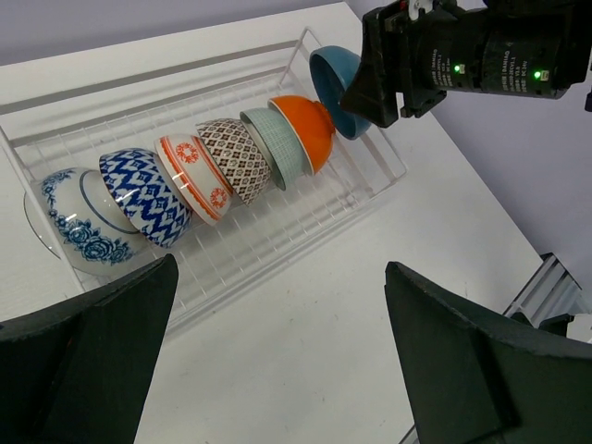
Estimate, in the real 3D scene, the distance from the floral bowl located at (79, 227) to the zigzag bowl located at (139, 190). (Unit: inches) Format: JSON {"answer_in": 2.3}
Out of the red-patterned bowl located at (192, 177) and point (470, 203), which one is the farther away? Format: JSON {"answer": "point (470, 203)"}
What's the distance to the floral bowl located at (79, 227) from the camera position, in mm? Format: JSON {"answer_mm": 312}
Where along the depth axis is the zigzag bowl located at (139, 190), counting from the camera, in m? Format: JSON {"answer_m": 0.335}
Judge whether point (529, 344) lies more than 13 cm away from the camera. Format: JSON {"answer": false}
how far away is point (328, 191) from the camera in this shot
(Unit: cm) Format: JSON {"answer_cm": 58.9}
